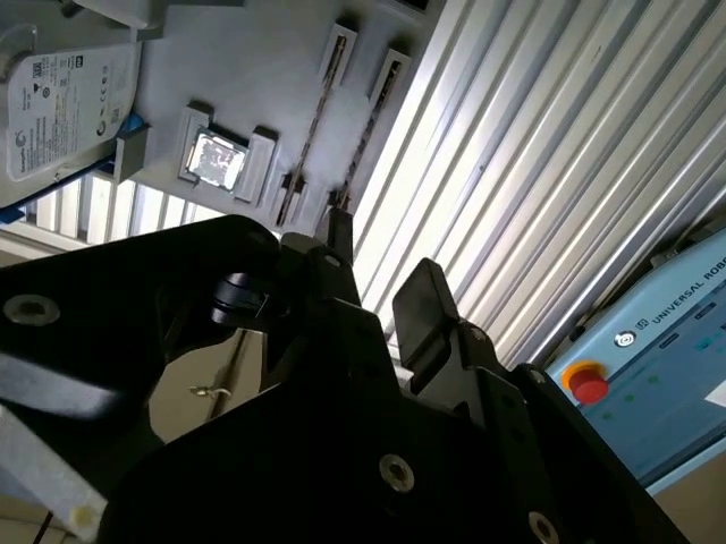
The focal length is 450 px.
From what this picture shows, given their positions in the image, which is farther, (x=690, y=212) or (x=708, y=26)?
(x=690, y=212)

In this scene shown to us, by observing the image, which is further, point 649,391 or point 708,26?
point 649,391

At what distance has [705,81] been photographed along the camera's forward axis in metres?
0.30

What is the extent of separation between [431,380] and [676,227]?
0.34 meters

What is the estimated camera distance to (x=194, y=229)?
0.332ft

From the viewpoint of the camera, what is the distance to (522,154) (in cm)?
32.8

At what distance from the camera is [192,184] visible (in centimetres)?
32.9

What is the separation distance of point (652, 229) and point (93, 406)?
1.325ft

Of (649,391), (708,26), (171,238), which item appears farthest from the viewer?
(649,391)

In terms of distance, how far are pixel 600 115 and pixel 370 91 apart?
163 mm

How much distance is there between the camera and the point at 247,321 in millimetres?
100

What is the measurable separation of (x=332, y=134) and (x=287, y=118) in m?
0.03

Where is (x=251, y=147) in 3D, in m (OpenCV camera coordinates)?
(-0.078, -0.087, 0.315)

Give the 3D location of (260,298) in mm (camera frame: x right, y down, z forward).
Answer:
(-23, 6, 100)

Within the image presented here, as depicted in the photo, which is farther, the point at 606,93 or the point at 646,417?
the point at 646,417

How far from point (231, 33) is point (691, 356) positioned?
44.1cm

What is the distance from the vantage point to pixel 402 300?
0.16 m

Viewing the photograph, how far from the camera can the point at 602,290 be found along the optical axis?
1.276 ft

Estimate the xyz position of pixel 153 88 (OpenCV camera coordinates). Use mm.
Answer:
(-141, -124, 302)

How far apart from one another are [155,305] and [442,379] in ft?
0.22

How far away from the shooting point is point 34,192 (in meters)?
0.23

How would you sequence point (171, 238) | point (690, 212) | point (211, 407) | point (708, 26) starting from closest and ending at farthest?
1. point (171, 238)
2. point (708, 26)
3. point (690, 212)
4. point (211, 407)

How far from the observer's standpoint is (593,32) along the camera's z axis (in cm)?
28.6
